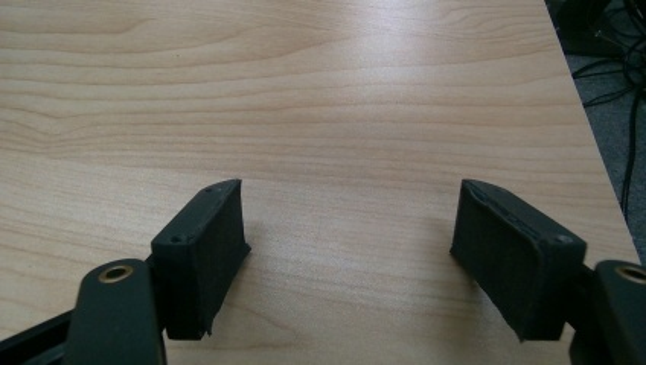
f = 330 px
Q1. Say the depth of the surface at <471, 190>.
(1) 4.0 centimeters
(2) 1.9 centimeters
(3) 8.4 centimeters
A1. 3

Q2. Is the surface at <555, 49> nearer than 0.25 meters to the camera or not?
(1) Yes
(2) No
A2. 1

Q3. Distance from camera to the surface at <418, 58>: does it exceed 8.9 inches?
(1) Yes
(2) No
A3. 2

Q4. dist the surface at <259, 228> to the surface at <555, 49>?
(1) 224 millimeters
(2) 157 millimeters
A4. 2

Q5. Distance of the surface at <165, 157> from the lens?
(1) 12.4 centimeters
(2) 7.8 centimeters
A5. 1

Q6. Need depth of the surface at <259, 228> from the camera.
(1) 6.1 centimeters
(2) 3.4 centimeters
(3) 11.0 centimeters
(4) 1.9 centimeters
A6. 3

